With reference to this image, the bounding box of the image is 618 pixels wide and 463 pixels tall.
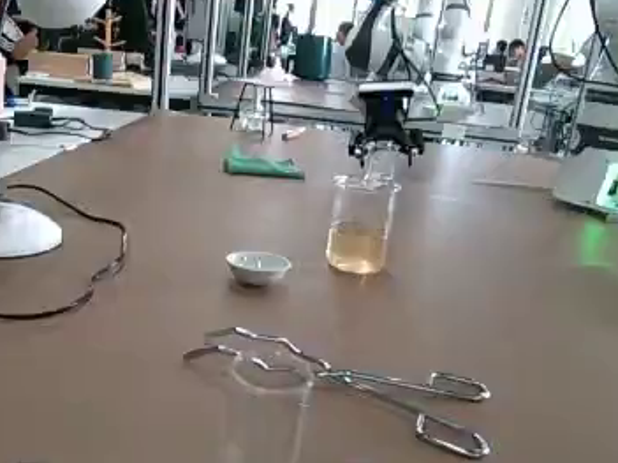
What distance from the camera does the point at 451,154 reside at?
1797mm

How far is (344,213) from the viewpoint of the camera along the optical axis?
78.1cm

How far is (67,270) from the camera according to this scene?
676mm

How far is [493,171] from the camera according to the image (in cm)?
158.7

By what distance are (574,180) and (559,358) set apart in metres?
0.754

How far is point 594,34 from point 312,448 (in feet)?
3.449

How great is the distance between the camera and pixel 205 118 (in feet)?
6.307

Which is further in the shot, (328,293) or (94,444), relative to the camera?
(328,293)

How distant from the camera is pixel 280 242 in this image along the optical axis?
86.8 cm

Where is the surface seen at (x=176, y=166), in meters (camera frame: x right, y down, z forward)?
(-0.245, -0.120, 1.252)

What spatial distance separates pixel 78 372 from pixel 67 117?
1358 mm

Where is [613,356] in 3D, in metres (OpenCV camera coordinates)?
(0.275, 0.115, 0.647)

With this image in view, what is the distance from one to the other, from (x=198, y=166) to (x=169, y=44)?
0.864 m

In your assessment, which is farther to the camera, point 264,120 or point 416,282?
point 264,120

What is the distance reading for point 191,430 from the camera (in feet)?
1.412

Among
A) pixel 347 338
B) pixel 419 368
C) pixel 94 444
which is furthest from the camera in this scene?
pixel 347 338

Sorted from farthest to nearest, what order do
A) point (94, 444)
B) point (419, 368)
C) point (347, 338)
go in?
point (347, 338) → point (419, 368) → point (94, 444)

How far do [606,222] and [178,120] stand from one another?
1.089m

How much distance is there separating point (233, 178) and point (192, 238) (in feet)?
1.272

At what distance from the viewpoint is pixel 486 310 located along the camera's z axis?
721 millimetres

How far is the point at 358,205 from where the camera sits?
0.771 metres

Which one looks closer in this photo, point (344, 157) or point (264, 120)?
point (344, 157)

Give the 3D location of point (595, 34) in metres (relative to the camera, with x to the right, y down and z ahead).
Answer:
(0.484, -0.334, 1.234)
